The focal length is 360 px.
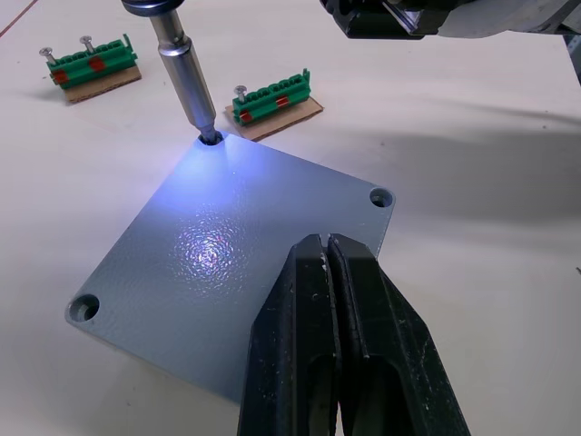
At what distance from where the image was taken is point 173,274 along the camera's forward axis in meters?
0.099

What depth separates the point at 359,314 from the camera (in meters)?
0.065

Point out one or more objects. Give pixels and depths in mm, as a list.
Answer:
- grey lid (227, 272): 101 mm

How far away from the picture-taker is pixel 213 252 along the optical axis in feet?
0.341

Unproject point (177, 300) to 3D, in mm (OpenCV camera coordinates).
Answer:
(-31, 22, 96)

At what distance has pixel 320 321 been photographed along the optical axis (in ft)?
0.210

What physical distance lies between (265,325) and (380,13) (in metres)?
0.084

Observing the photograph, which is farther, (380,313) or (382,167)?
(382,167)

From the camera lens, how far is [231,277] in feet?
0.330

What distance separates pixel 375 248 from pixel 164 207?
0.217 ft

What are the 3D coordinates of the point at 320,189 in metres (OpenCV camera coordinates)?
(0.010, -0.009, 0.118)

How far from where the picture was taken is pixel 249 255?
0.104 meters

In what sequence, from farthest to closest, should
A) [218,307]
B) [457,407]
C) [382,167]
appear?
[382,167] > [218,307] > [457,407]

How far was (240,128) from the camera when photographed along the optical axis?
0.205m

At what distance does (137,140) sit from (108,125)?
0.022 metres

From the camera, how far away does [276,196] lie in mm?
115

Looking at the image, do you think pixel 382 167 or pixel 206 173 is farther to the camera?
pixel 382 167
